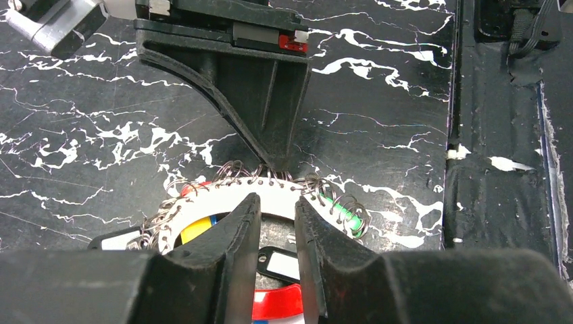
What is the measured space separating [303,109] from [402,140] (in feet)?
0.286

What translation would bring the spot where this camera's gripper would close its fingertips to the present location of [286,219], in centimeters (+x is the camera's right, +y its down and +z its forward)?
(0.6, 2.2, 6.4)

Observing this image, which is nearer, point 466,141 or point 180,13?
point 180,13

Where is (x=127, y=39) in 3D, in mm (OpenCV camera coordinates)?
(-172, -140, 323)

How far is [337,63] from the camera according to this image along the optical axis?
28.0 centimetres

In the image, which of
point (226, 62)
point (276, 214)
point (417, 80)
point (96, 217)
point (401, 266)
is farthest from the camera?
point (417, 80)

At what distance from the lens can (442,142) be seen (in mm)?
234

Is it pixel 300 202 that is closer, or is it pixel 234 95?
pixel 300 202

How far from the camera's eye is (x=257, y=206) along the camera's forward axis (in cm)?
12.7

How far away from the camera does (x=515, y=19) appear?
0.276 metres

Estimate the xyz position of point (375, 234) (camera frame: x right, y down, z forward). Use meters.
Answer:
(0.067, 0.050, 0.208)

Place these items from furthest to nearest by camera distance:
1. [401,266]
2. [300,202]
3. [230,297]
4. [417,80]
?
[417,80], [300,202], [230,297], [401,266]

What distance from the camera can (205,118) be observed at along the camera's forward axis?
10.47 inches

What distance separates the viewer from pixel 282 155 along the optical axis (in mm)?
205

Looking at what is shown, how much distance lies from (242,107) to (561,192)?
23.2cm

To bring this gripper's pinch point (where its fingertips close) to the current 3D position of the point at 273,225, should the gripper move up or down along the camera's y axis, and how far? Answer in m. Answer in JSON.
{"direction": "down", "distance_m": 0.027}

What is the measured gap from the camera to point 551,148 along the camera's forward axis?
0.222 meters

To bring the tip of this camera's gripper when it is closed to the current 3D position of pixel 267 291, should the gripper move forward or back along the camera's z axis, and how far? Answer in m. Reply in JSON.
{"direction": "forward", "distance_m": 0.033}

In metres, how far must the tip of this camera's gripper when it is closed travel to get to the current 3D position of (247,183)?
0.069

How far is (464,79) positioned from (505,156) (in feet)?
0.264

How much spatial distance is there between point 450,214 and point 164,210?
213 millimetres

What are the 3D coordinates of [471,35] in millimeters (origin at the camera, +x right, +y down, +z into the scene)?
(188, -127, 284)

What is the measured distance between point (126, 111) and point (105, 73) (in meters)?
0.062

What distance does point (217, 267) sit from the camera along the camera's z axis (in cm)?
5.5

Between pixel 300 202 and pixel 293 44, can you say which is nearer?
pixel 300 202

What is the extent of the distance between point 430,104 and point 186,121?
217 mm

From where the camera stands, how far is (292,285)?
7.21 inches
